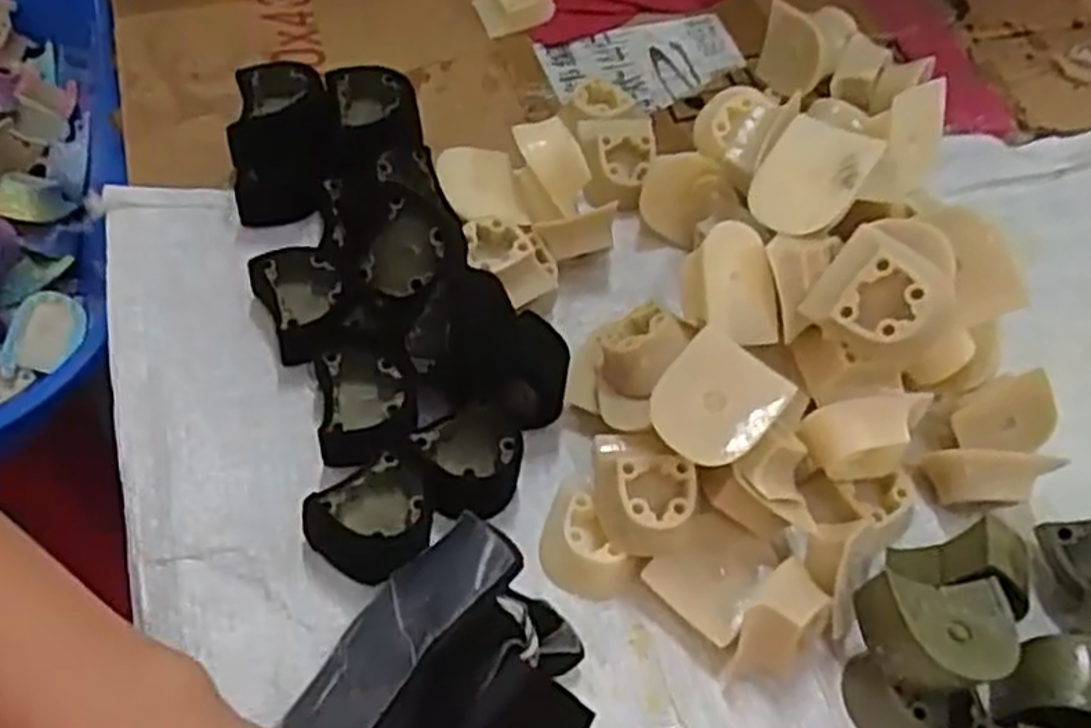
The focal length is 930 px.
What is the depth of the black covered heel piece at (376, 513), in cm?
37.1
